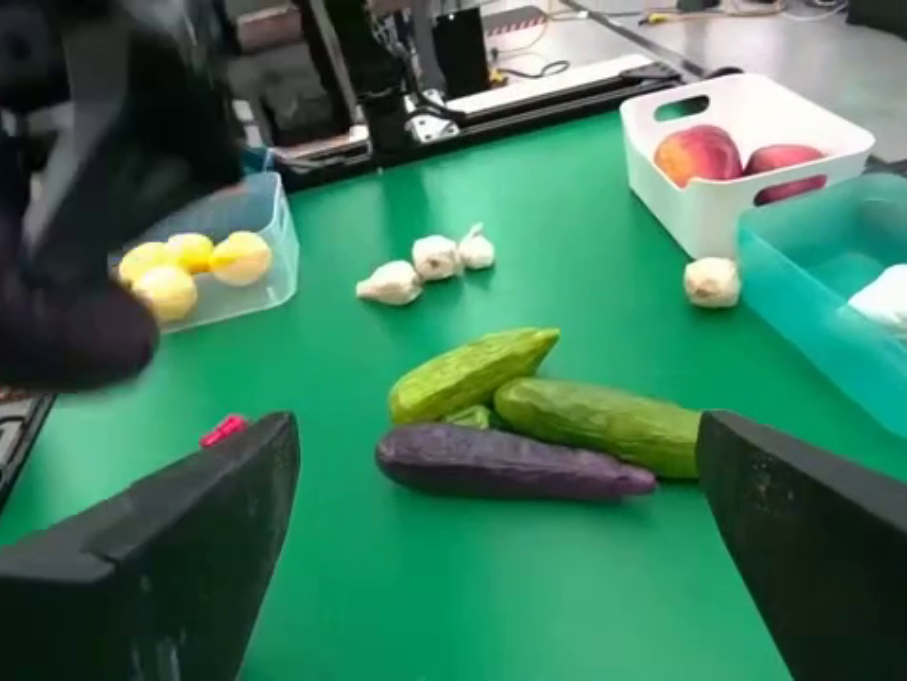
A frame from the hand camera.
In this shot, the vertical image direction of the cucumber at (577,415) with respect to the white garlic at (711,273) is down.
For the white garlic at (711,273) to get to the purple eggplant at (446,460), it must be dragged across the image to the left.
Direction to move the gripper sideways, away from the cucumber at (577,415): left.
